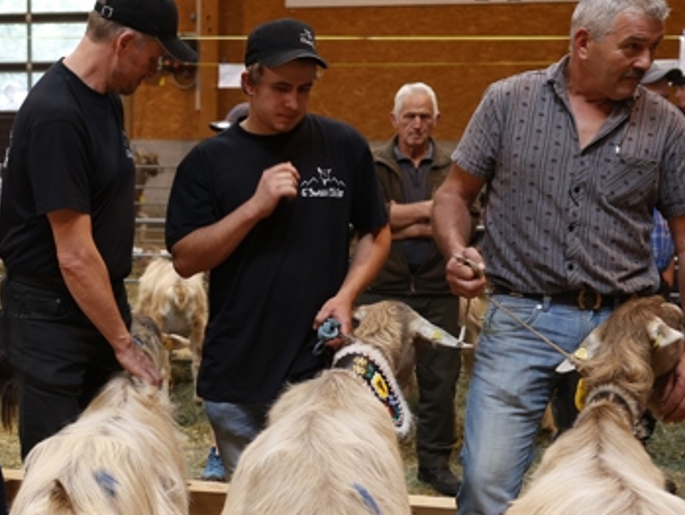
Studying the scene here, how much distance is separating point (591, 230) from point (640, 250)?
0.63 ft

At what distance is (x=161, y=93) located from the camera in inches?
584

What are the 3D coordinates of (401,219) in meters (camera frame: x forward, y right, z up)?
(5.95, 0.26, 0.18)

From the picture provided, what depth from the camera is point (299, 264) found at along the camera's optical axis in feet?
12.7

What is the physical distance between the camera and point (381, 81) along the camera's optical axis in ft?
48.9

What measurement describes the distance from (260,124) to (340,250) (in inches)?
19.0

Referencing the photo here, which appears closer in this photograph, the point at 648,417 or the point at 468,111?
the point at 648,417

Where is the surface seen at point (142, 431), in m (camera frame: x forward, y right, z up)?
(3.54, -0.59, -0.52)

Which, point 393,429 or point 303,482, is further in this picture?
point 393,429

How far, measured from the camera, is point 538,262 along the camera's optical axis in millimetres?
3900

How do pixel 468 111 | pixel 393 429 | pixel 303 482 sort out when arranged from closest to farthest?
pixel 303 482 → pixel 393 429 → pixel 468 111

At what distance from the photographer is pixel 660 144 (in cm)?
387

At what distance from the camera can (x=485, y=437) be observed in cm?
391

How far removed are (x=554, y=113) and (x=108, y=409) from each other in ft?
5.33

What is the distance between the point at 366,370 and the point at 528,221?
0.67m

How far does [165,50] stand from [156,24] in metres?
0.10

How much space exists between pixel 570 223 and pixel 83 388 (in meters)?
1.59

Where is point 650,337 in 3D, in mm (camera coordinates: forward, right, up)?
(3804, 877, -241)

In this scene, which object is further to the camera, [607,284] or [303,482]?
[607,284]

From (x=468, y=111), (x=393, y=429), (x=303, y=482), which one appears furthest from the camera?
(x=468, y=111)

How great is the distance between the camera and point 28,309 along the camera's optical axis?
372 centimetres

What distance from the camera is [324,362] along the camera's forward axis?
157 inches

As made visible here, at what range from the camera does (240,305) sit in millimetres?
3891
